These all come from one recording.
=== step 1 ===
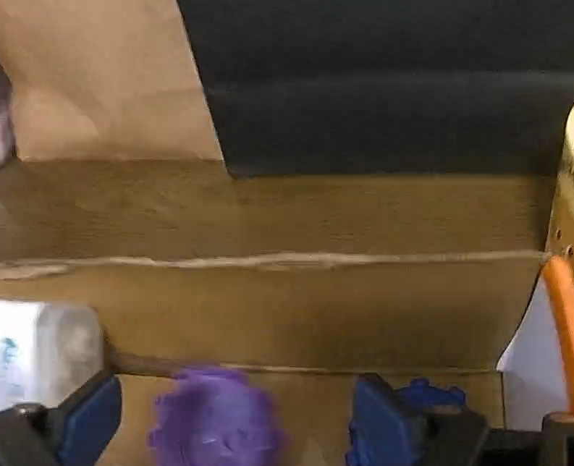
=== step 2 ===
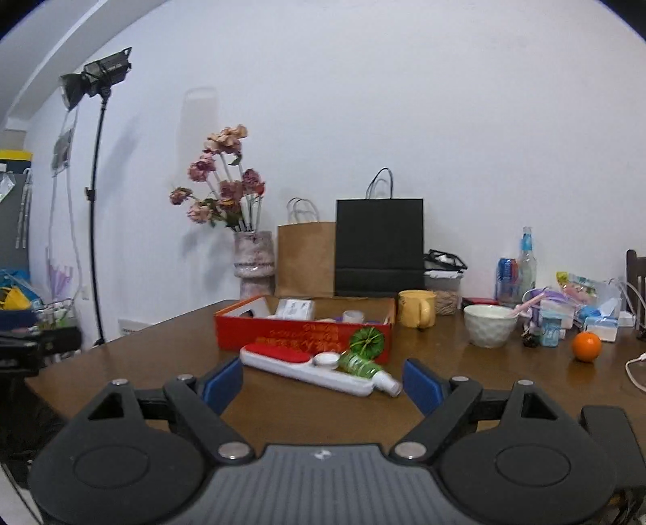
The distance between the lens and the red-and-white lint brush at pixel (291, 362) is 17.4 in.
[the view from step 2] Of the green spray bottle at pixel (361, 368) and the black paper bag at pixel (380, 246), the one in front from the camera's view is the green spray bottle.
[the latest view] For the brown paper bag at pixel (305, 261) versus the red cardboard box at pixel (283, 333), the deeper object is the brown paper bag.
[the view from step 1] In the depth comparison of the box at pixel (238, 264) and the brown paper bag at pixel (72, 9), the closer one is the box.
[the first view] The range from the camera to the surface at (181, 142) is 14.5 in.
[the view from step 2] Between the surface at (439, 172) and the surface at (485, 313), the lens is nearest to the surface at (485, 313).
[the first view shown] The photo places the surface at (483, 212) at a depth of 11.3 in.
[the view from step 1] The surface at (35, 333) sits 7.7 in from the camera.
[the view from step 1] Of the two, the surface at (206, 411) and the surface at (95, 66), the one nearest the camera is the surface at (206, 411).
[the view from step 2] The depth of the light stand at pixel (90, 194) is 32.4 in.
